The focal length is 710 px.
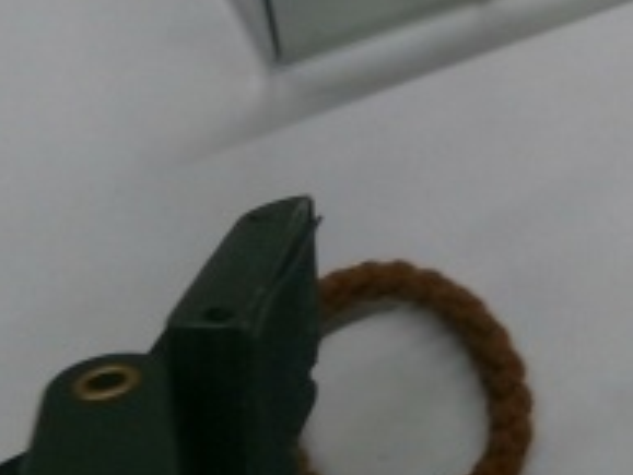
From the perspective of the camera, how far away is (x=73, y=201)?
0.168 m

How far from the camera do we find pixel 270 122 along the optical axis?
0.175 m

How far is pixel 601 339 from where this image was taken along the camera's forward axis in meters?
0.139

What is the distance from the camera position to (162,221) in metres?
0.163

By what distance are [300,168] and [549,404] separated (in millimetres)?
76

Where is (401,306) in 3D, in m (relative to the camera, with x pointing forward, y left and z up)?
(0.146, -0.018, -0.014)

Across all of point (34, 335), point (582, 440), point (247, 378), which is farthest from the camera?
point (34, 335)

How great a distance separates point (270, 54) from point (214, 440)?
0.119 meters

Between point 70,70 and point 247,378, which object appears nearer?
point 247,378

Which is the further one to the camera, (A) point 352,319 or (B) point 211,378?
(A) point 352,319

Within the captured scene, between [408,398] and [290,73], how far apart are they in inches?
3.50

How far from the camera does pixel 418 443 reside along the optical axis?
0.433 feet

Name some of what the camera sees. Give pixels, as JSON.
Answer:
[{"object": "brown braided hair tie", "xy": [418, 404]}]

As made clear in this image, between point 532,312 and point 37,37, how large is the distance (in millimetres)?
145

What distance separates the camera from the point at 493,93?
0.570 feet

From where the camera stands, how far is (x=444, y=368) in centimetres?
13.9

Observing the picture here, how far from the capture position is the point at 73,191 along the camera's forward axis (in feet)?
0.554

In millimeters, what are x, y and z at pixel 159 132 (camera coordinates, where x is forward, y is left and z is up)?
(176, 37, 25)
